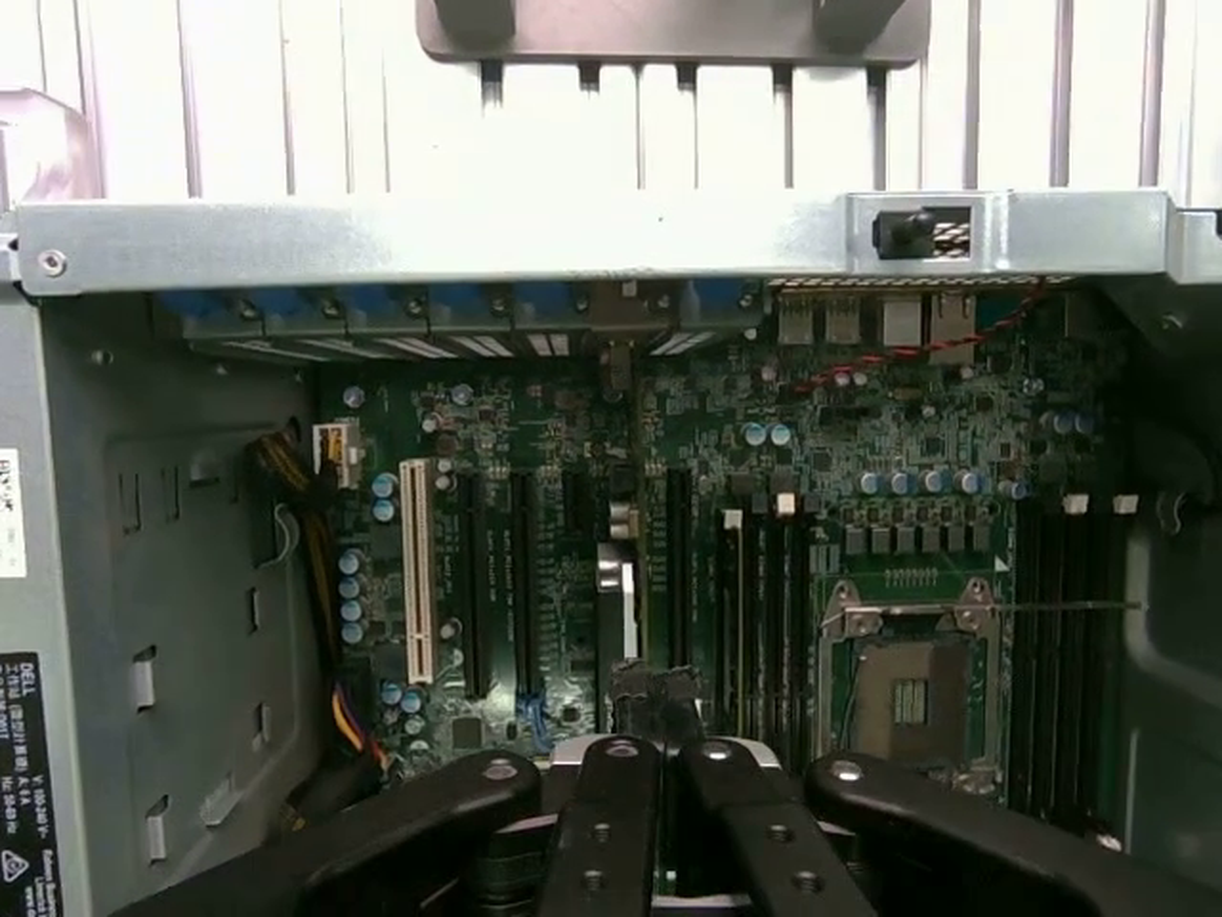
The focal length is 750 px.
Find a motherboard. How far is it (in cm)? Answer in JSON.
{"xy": [774, 507], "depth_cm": 29.1}
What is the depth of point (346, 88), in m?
0.300
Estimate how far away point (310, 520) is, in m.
0.271
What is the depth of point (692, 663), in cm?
30.1
